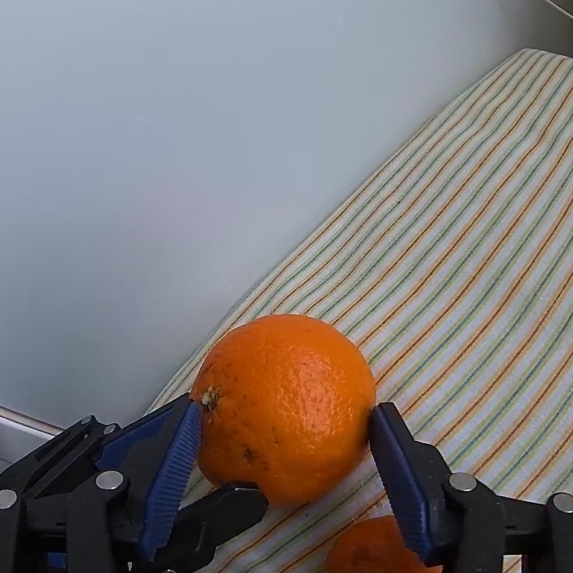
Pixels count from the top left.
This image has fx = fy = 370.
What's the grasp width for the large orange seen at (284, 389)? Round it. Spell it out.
Six centimetres
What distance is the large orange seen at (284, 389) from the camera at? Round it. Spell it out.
Ten centimetres
